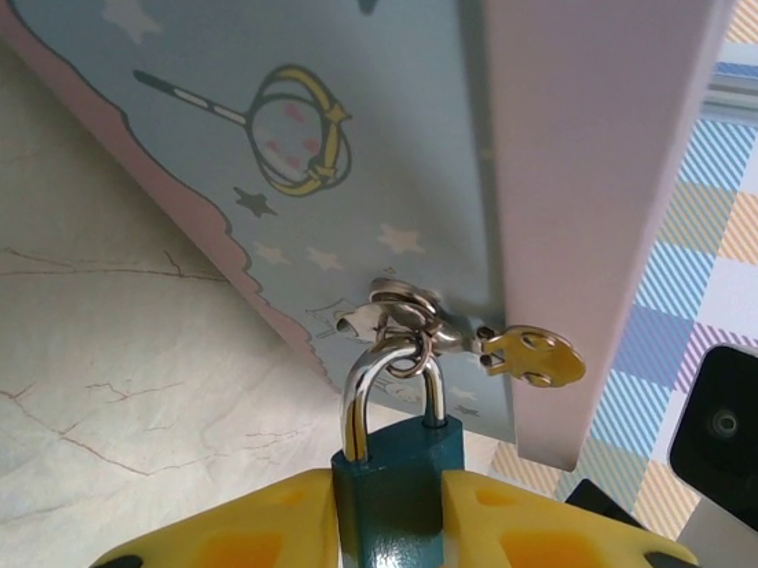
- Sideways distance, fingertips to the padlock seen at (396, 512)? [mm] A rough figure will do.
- Looks like 1 millimetre to the right.
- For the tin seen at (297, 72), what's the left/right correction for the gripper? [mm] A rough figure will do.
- 10 millimetres to the left to line up with the tin seen at (297, 72).
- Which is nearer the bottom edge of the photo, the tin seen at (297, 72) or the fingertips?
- The fingertips are closer to the bottom edge than the tin seen at (297, 72).
